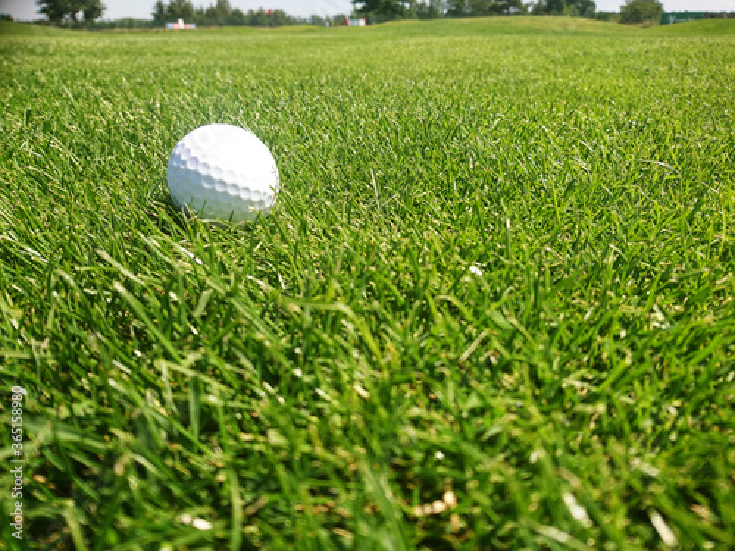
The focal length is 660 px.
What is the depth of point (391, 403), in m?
0.16
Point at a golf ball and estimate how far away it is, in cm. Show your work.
Position in the image: (222, 174)
Endpoints: (169, 160), (277, 187)
Size in the image = √((277 - 169)² + (187 - 160)²) = 111 px
Physical size ≈ 4.3 cm
Distance from the camera = focal length × physical size / size in the image = 660 × 4.3 / 111 = 25.6 cm
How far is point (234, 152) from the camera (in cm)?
25.7
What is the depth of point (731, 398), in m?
0.17
